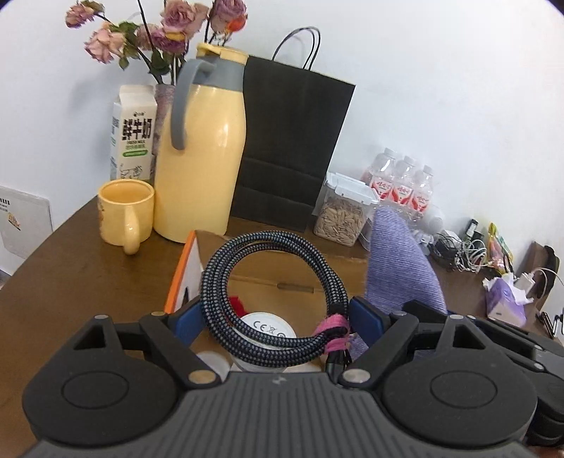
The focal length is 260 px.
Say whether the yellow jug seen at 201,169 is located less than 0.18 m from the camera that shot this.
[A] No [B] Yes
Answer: [A] No
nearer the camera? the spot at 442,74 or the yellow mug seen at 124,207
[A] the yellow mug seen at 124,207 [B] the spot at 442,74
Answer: [A] the yellow mug seen at 124,207
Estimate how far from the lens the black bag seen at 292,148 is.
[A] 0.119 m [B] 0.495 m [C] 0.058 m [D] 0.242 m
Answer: [B] 0.495 m
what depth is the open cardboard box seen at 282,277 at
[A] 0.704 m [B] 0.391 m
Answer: [B] 0.391 m
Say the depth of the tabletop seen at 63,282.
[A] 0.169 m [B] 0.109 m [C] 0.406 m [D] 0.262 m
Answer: [D] 0.262 m
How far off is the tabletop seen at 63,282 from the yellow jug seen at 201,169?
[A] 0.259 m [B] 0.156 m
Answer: [A] 0.259 m
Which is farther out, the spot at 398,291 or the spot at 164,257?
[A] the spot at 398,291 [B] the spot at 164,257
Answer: [B] the spot at 164,257
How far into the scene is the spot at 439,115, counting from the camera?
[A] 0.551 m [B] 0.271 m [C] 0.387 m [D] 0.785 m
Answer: [A] 0.551 m
